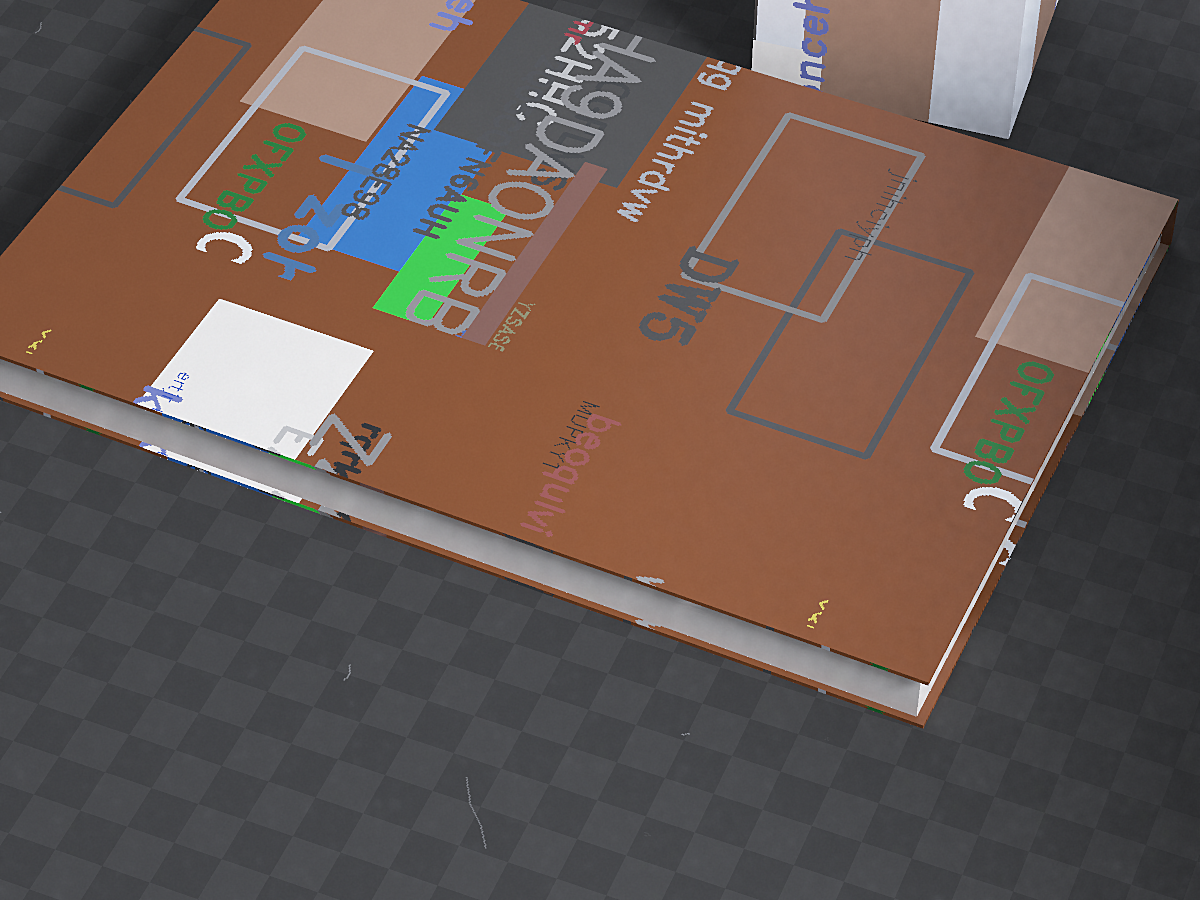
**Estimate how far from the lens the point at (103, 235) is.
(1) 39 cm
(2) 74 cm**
2

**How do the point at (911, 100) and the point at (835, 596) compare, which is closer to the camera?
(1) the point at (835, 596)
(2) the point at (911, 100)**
1

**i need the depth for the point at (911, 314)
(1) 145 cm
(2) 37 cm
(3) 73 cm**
3

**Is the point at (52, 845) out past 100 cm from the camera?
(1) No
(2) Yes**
1

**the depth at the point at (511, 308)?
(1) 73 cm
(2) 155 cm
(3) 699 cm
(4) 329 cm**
1

